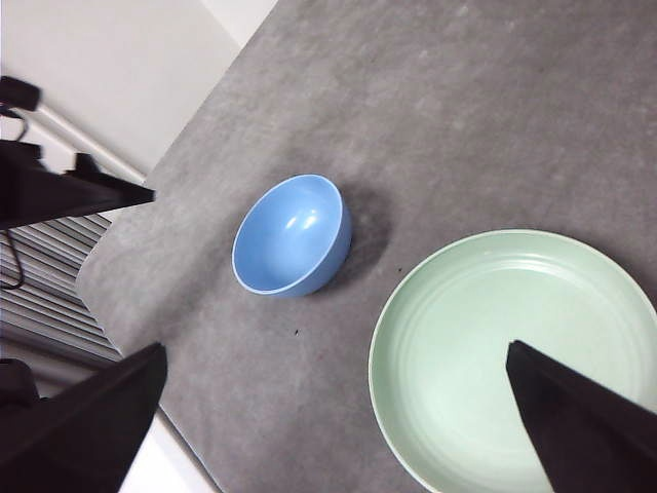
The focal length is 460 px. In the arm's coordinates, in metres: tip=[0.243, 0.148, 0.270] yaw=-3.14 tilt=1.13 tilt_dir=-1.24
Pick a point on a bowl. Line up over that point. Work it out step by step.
Bowl: pixel (293, 240)
Going straight down, the gripper lands: below the image
Offset right in the image ≈ -0.202 m
Offset up in the image ≈ 0.266 m
Image right, in the arm's axes = (cos(yaw), sin(yaw)) = (cos(-3.14), sin(-3.14)) = (-1.000, -0.002)
Image up, in the arm's axes = (-sin(yaw), cos(yaw)) = (0.002, -1.000)
Move = offset right * image right + offset up * image up = -0.202 * (-1.000, -0.002) + 0.266 * (0.002, -1.000) = (0.203, -0.266) m
New position = tip + move = (0.243, 0.148) + (0.203, -0.266) = (0.446, -0.118) m
Length of the move = sqrt(0.203^2 + (-0.266)^2) = 0.335 m
Lined up already (within 0.02 m)? 0.335 >= 0.02, so no
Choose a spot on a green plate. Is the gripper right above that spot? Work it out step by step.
Green plate: pixel (496, 288)
Going straight down, the gripper lands: below the image
Offset right in the image ≈ -0.002 m
Offset up in the image ≈ 0.146 m
Image right, in the arm's axes = (cos(yaw), sin(yaw)) = (cos(-3.14), sin(-3.14)) = (-1.000, -0.002)
Image up, in the arm's axes = (-sin(yaw), cos(yaw)) = (0.002, -1.000)
Move = offset right * image right + offset up * image up = -0.002 * (-1.000, -0.002) + 0.146 * (0.002, -1.000) = (0.002, -0.146) m
New position = tip + move = (0.243, 0.148) + (0.002, -0.146) = (0.245, 0.002) m
Length of the move = sqrt(0.002^2 + (-0.146)^2) = 0.146 m
Lined up (within 0.02 m)? 0.146 >= 0.02, so no
